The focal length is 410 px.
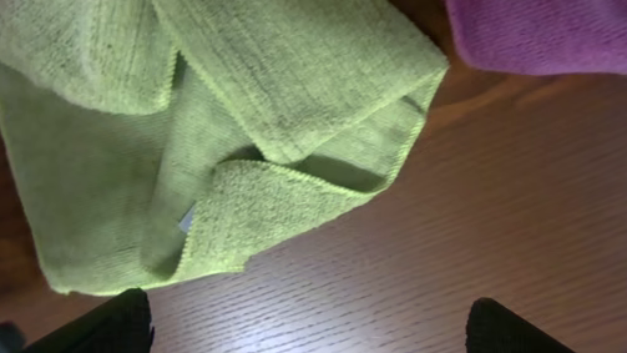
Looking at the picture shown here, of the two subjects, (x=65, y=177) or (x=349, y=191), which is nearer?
(x=349, y=191)

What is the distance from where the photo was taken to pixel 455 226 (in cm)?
23.5

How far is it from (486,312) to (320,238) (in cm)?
15.5

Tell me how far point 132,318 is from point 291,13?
0.504ft

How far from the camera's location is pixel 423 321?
0.24m

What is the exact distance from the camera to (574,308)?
23.8cm

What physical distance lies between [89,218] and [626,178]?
1.026 feet

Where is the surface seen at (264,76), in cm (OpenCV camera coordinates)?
(-2.3, -4.7, 19.2)

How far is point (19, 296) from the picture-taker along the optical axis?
24.8cm

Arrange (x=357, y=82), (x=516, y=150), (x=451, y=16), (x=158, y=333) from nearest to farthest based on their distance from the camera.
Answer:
(x=451, y=16), (x=357, y=82), (x=516, y=150), (x=158, y=333)

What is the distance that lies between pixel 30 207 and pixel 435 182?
0.793 feet

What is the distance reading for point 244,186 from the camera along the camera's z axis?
0.20 metres

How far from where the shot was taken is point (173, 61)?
0.20 m

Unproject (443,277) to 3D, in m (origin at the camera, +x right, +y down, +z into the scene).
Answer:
(0.076, 0.059, 0.239)

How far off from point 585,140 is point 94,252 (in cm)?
28.8

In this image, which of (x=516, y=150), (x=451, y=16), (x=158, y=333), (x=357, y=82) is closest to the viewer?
(x=451, y=16)

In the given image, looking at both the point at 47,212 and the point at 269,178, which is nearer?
the point at 269,178

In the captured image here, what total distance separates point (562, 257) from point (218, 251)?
196 mm

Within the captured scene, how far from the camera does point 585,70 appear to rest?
0.18 metres

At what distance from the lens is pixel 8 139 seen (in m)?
0.24

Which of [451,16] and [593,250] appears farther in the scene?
[593,250]

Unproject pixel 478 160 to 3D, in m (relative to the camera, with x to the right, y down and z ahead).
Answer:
(0.093, -0.009, 0.230)

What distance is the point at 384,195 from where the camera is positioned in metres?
0.23
